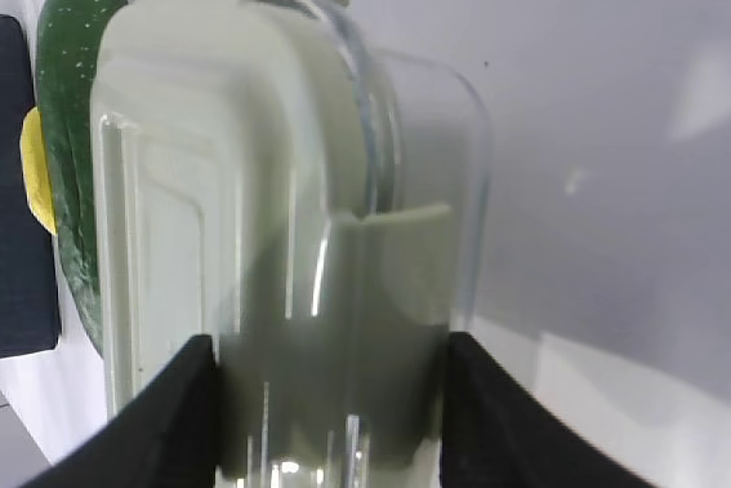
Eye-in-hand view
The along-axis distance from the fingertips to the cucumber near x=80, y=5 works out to 17.5 cm.
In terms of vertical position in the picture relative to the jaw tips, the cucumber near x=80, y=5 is further up.
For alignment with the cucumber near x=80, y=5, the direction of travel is left.
